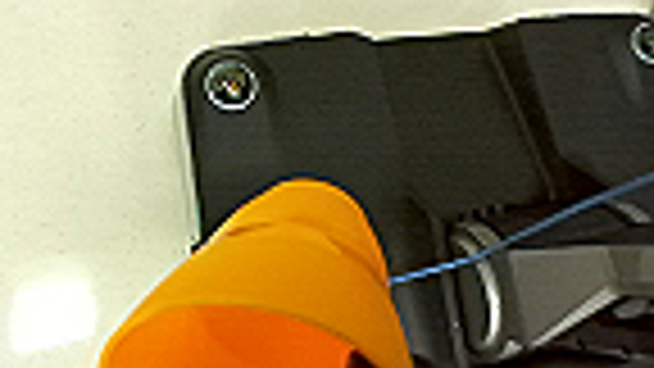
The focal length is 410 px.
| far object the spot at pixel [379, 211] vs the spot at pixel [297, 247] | The spot at pixel [379, 211] |
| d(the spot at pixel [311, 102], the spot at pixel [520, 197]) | 271 mm |
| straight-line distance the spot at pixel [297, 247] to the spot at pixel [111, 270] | 669 mm |
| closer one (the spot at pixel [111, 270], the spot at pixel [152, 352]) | The spot at pixel [152, 352] |
